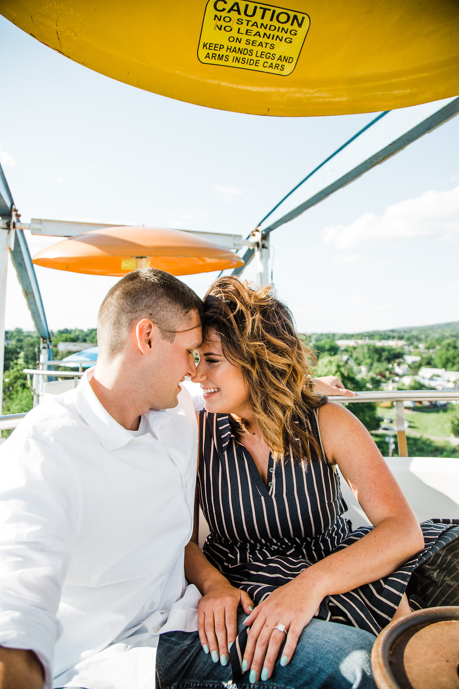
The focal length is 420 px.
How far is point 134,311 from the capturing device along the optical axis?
1563mm

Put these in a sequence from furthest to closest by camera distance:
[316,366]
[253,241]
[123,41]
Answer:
[253,241]
[316,366]
[123,41]

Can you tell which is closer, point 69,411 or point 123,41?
point 123,41

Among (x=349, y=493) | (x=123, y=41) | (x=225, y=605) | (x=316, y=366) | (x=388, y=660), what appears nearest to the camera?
(x=388, y=660)

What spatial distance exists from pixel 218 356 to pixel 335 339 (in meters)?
39.0

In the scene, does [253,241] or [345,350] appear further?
[345,350]

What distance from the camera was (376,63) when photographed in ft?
3.79

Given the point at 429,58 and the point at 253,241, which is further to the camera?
the point at 253,241

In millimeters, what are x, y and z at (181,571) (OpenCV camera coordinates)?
(-174, 817, 1499)

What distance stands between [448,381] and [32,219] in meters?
34.9

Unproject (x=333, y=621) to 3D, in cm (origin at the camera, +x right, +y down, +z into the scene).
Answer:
(33, 88, 131)

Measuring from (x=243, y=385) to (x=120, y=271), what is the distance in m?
3.26

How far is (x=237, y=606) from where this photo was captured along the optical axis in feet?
4.47

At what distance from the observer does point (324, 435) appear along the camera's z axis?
1.70m

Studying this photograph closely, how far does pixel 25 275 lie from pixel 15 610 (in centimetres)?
885

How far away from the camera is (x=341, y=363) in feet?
109

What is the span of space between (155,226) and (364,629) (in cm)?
363

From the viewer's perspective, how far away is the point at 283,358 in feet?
6.11

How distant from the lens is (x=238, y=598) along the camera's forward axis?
4.51ft

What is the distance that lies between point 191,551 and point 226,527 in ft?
0.55

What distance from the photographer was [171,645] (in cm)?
126

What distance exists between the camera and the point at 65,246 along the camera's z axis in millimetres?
3834

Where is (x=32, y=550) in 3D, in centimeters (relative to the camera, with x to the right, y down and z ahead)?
(-47, 49, 99)
